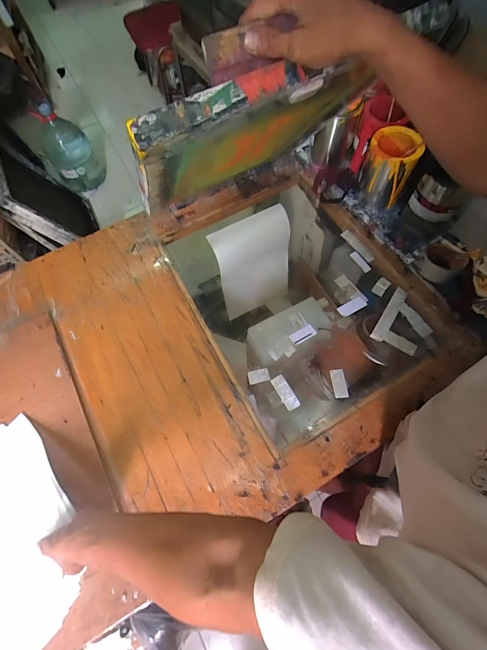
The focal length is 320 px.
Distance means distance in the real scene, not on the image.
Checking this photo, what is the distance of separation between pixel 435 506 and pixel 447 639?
0.117 m

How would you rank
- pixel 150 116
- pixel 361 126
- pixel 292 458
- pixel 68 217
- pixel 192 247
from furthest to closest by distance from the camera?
pixel 68 217, pixel 192 247, pixel 361 126, pixel 292 458, pixel 150 116

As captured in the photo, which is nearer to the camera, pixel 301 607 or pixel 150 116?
pixel 301 607

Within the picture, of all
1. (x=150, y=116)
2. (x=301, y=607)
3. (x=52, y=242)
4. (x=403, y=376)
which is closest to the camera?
(x=301, y=607)

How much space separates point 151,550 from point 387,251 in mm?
717

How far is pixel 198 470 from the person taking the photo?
564 mm

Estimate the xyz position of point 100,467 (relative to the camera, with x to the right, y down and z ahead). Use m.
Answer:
(-0.257, 0.255, 0.569)

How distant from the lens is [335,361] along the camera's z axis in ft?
3.759

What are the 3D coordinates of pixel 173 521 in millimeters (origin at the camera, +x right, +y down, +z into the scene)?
(-81, 225, 363)

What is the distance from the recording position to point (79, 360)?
65.1 centimetres

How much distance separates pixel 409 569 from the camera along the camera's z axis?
168 mm

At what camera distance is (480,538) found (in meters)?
0.174

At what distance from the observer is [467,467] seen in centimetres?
26.5

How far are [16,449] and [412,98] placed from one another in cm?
80.9

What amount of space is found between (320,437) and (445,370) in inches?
11.47

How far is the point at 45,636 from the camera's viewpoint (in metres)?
0.469

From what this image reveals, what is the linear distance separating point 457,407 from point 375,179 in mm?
561

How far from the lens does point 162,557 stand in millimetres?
326

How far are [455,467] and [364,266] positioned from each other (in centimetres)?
52.1

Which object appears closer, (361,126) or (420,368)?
(420,368)

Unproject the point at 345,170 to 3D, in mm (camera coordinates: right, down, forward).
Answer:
(275, -416, 852)

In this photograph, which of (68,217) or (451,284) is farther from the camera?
(68,217)

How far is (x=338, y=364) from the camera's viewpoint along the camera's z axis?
3.747 feet
